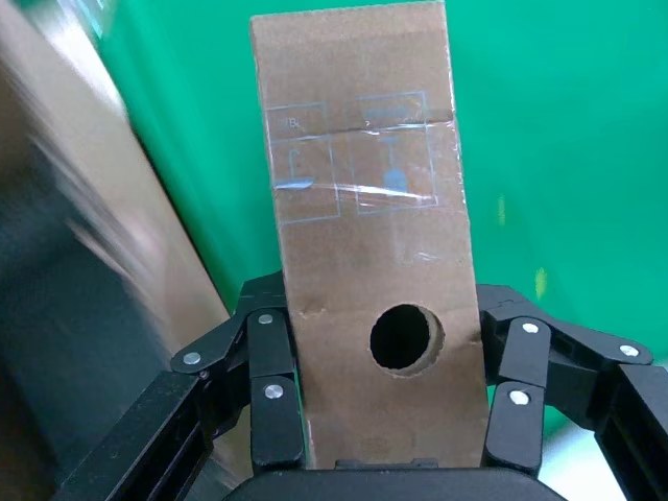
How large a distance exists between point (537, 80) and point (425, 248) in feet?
1.302

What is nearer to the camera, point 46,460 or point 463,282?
point 463,282

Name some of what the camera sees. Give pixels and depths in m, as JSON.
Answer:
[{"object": "cardboard box", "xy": [362, 209], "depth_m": 0.123}]

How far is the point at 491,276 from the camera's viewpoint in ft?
1.410

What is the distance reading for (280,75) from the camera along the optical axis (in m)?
0.120

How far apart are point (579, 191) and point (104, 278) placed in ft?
1.505

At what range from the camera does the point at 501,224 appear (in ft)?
1.423

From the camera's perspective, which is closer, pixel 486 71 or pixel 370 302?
pixel 370 302

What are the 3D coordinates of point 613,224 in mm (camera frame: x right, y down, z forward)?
(276, -25, 449)

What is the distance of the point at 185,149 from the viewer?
1.318 feet

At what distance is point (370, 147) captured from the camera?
0.122 m

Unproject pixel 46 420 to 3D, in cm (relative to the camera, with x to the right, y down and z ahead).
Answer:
(-25.9, 15.3, 40.2)

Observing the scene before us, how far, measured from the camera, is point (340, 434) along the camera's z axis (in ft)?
0.413

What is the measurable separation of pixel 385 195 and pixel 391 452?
72mm

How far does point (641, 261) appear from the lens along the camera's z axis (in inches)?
17.81

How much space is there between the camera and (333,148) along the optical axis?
0.121 meters

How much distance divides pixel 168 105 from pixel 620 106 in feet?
1.431
